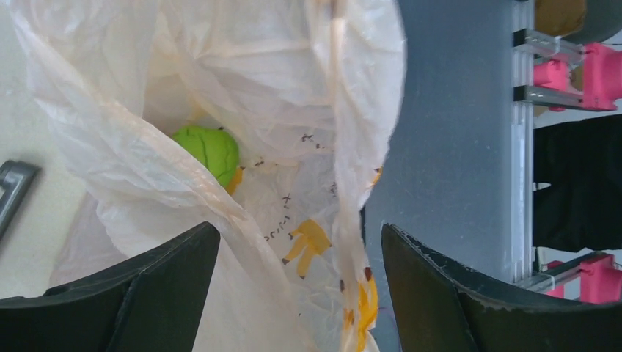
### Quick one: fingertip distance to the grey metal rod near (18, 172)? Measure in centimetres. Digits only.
25.3

